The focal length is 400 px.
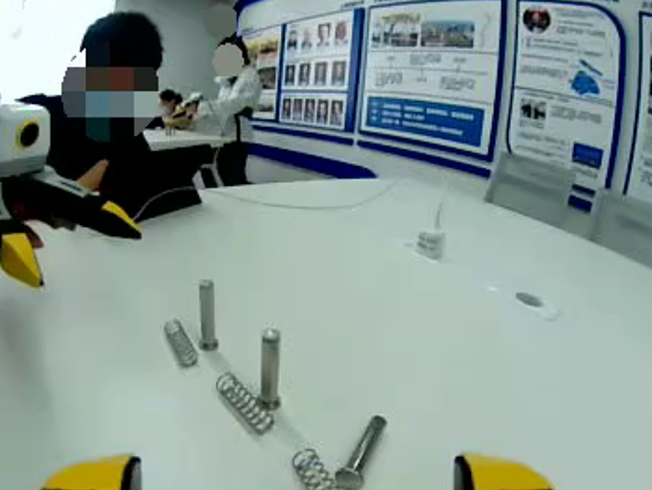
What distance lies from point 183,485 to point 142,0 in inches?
194.86

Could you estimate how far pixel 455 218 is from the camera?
2.715ft

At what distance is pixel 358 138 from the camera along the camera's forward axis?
9.957ft

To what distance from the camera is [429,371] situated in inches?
12.00

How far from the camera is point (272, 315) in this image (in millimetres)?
367

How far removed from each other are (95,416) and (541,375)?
1.193 feet

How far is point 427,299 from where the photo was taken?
1.437 feet

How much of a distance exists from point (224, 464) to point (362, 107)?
3.01 meters

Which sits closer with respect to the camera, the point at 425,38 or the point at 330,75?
the point at 425,38

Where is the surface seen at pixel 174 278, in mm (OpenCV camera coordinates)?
(-172, 37, 422)

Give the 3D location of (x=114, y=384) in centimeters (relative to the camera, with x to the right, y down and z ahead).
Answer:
(-15.3, 10.0, 24.2)

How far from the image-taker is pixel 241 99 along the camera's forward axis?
2.37m

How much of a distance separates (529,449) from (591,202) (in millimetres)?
1999

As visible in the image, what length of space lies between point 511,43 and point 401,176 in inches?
48.42

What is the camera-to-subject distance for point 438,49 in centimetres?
230.0

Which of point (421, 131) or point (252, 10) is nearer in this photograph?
point (421, 131)

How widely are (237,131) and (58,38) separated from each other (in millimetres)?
2691

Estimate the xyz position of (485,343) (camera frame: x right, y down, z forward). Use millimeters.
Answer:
(158, 94, 355)

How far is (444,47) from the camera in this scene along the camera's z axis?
227.0 cm

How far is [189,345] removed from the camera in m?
0.29

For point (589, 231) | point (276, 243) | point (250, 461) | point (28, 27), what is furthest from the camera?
point (28, 27)

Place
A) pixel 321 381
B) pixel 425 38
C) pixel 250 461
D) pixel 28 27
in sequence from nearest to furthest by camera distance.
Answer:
1. pixel 250 461
2. pixel 321 381
3. pixel 425 38
4. pixel 28 27
